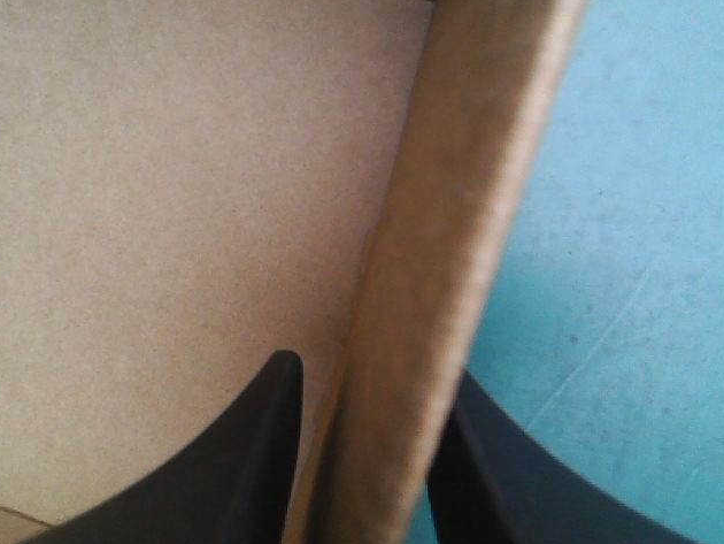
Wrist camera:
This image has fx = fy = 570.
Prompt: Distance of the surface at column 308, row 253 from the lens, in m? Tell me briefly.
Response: In camera coordinates, the surface at column 308, row 253 has a depth of 0.157 m.

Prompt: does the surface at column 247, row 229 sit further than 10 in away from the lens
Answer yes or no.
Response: no

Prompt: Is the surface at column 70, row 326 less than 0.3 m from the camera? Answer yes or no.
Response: yes

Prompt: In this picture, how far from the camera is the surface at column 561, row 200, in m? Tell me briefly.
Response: The estimated depth of the surface at column 561, row 200 from the camera is 0.148 m.

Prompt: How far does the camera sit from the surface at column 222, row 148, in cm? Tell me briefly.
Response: Measured from the camera, the surface at column 222, row 148 is 15.4 cm away.

